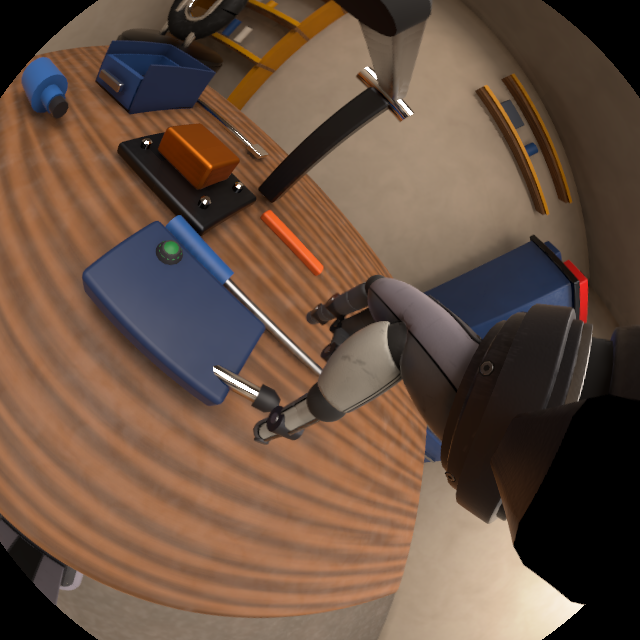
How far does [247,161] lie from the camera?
19.43 inches

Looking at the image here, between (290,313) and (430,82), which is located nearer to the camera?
(290,313)

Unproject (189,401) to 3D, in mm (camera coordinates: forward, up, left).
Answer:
(236, -96, 154)

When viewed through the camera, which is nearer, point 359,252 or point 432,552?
point 359,252

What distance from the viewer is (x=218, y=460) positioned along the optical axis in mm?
230

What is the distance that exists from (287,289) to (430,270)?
2.57 metres

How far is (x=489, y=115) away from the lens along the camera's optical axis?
1171mm

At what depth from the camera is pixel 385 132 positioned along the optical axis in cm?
167.5

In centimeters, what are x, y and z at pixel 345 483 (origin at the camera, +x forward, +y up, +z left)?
(35.0, -29.5, -4.6)

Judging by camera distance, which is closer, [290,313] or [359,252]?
[290,313]

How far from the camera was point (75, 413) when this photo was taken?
130 millimetres

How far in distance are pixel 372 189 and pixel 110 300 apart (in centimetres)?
248.5

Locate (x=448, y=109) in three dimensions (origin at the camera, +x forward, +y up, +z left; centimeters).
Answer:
(130.5, 194.5, -118.7)

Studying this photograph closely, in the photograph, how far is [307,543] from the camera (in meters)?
0.24

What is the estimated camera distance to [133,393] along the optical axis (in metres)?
0.19

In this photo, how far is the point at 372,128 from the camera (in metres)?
1.68

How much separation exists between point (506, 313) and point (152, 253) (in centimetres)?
197.4

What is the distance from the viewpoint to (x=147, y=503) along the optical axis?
14.5 centimetres

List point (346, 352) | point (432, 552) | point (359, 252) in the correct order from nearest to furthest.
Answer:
point (346, 352) < point (359, 252) < point (432, 552)

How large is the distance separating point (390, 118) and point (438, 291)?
179.4cm

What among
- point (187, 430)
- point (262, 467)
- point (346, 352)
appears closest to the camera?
point (346, 352)

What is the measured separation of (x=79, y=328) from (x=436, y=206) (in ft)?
8.71

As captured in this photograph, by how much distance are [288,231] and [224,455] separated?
1.396ft
